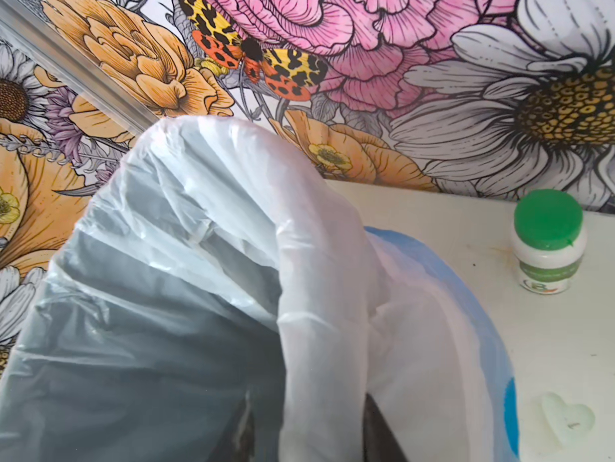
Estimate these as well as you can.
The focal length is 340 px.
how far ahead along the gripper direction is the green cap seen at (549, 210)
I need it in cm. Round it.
around 16 cm

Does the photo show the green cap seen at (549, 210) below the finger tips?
no

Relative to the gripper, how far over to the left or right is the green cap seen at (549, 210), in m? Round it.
right: 0.18 m

